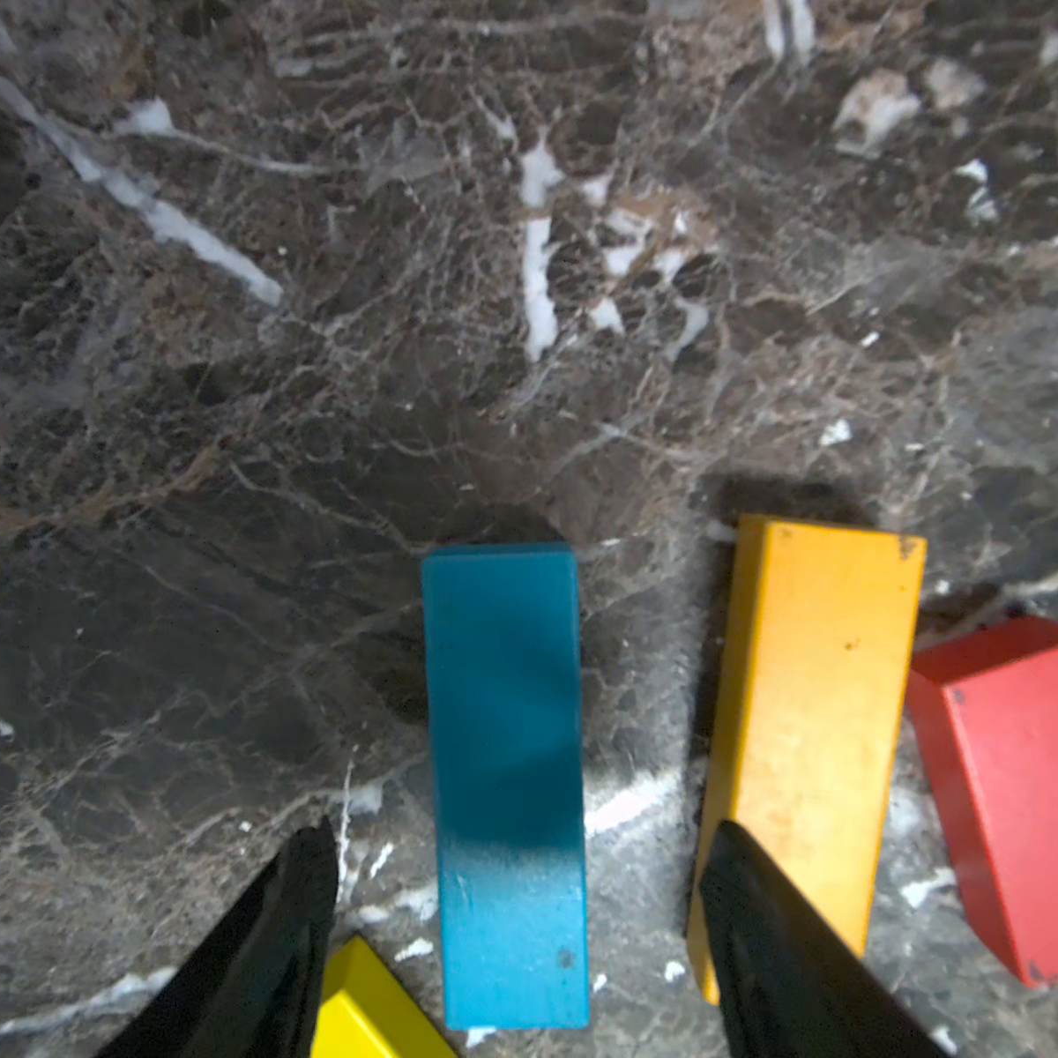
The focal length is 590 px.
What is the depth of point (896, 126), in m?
0.12
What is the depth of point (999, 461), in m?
0.12
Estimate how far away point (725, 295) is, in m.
0.12
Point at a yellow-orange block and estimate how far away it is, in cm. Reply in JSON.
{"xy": [811, 716], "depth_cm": 11.1}
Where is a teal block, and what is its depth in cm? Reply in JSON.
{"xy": [507, 733], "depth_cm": 11.4}
